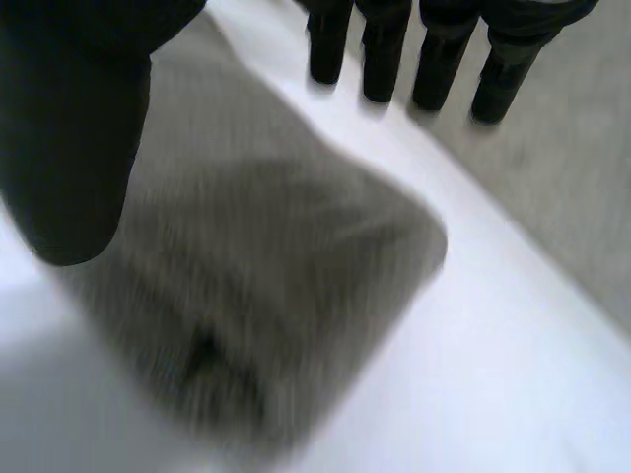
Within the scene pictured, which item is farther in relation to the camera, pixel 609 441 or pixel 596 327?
pixel 596 327

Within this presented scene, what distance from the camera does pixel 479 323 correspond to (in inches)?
11.99

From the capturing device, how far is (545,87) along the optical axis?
0.55 metres

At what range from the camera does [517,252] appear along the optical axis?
504mm

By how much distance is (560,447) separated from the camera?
0.26 meters

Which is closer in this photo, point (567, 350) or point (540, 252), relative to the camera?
point (567, 350)

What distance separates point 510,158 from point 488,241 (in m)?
0.20

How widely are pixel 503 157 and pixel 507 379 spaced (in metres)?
0.42

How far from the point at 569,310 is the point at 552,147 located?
23.6cm

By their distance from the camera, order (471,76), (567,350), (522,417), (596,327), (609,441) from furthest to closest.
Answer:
(471,76) > (596,327) > (567,350) > (609,441) > (522,417)

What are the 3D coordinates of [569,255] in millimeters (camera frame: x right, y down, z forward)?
(380, 33, 568)

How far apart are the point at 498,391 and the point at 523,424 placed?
23 mm

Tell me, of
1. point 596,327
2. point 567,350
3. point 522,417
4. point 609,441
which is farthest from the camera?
point 596,327

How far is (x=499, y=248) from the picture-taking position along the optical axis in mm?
467

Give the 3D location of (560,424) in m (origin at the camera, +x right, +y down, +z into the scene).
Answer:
(0.177, 0.136, 0.274)

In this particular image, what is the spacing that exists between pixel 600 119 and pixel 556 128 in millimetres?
51

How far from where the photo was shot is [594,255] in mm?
550

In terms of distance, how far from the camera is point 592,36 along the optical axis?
19.99 inches

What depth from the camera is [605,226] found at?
21.09 inches

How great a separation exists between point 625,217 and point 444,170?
0.25 meters

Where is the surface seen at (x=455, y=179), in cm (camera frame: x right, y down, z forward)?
(20.7, -7.7, 56.1)

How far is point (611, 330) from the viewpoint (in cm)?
53.8

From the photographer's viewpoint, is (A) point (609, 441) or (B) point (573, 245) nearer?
(A) point (609, 441)
